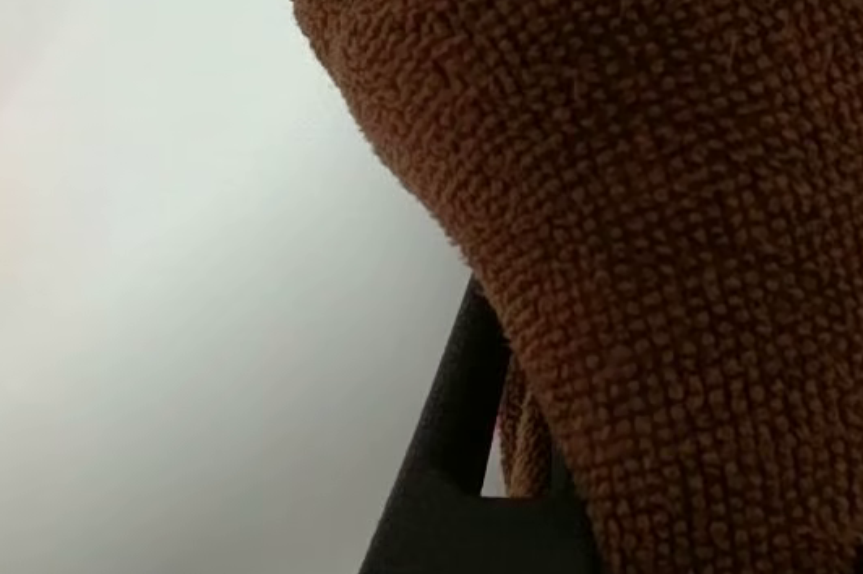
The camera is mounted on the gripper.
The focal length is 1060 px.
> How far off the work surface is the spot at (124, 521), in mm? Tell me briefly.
Its height is 0 mm.
